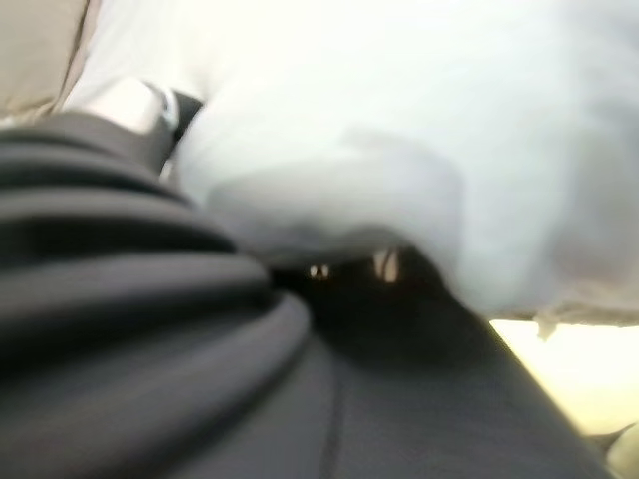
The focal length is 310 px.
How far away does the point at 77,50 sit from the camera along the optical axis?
1.242 feet

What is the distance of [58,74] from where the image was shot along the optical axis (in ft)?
1.236

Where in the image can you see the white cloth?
[419,150]

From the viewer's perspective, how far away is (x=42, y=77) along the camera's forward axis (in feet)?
1.222
